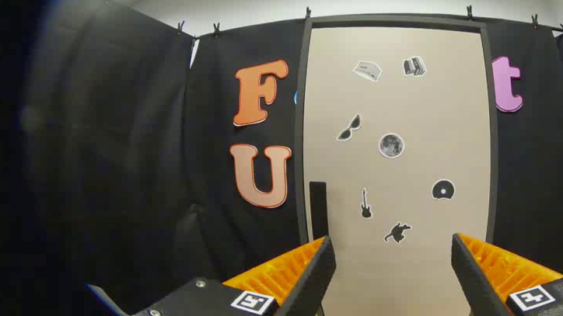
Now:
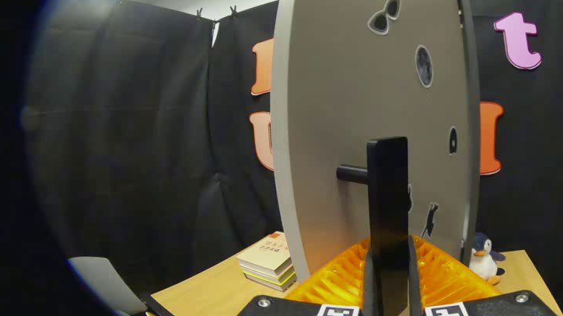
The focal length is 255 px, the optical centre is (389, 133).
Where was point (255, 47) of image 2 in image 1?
[239, 73]
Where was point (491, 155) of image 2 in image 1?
hidden
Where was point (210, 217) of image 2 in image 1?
[189, 246]
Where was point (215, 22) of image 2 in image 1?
[194, 39]
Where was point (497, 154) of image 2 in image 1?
hidden
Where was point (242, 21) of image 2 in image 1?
[225, 41]
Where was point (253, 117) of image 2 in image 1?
[235, 149]
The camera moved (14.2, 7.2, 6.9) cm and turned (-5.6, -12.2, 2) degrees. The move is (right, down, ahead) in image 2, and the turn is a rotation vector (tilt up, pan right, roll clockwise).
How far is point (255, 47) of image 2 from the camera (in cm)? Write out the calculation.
In image 1: (239, 73)
Lens distortion: too large to triangulate
Depth ≈ 98.5 cm
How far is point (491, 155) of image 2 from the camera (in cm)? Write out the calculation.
In image 1: hidden, so can't triangulate
Depth ≈ 84.7 cm
